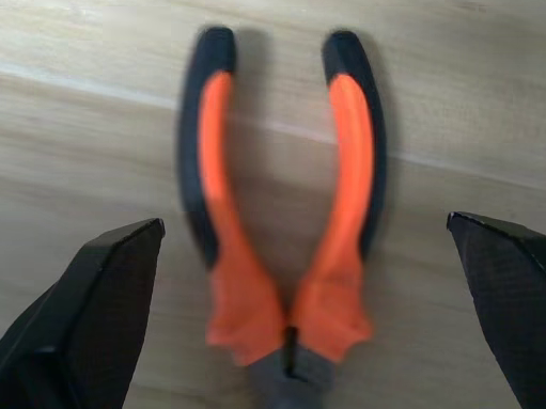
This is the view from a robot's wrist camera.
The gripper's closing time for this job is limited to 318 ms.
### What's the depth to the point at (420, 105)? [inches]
5.5

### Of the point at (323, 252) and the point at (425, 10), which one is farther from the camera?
point at (425, 10)

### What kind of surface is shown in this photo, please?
A light wood-grain surface

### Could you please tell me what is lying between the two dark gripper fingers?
A pair of pliers with orange-and-black handles is lying between them.

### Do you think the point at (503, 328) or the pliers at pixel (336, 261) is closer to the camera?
point at (503, 328)

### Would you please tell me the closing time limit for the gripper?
318 ms

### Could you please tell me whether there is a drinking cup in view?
No, there is no drinking cup in view.

